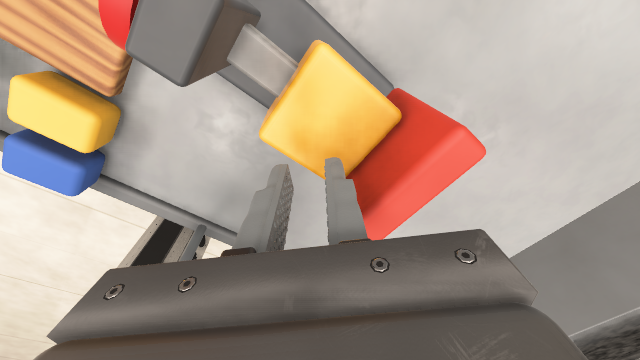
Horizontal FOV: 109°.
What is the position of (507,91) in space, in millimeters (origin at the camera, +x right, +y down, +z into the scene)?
(259, -122, 320)

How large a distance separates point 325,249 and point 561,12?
0.41 metres

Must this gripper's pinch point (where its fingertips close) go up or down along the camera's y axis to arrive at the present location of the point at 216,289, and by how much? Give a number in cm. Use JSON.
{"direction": "down", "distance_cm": 3.1}

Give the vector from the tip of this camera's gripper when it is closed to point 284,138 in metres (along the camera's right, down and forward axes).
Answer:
(-0.019, -0.027, 0.019)

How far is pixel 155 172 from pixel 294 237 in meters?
0.25

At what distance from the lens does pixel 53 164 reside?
0.28m

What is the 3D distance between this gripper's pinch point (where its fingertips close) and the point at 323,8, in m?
0.21

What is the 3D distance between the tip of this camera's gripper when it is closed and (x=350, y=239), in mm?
76

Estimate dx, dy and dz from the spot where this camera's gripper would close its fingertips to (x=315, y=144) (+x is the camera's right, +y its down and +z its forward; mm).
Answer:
(4, -23, 23)

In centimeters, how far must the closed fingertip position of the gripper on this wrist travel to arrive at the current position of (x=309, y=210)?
26.5

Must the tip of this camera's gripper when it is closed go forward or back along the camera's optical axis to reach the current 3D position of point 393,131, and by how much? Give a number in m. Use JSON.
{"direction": "forward", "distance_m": 0.022}

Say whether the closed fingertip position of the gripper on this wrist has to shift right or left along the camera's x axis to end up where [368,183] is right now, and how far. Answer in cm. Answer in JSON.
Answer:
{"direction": "right", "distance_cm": 4.2}

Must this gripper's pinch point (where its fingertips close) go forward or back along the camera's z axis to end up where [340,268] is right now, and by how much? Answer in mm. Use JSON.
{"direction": "back", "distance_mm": 94}

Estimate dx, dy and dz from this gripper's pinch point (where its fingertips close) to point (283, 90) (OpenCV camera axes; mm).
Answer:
(-21, -65, 25)

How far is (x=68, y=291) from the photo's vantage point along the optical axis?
1822 millimetres

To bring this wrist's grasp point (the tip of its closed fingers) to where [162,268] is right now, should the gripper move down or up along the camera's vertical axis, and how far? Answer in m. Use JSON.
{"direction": "down", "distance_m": 0.030}

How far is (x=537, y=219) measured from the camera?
1.521ft

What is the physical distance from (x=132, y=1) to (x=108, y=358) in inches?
5.81

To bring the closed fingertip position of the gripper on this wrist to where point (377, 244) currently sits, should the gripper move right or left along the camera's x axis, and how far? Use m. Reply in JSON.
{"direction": "right", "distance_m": 0.023}

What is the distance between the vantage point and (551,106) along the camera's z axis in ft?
1.10
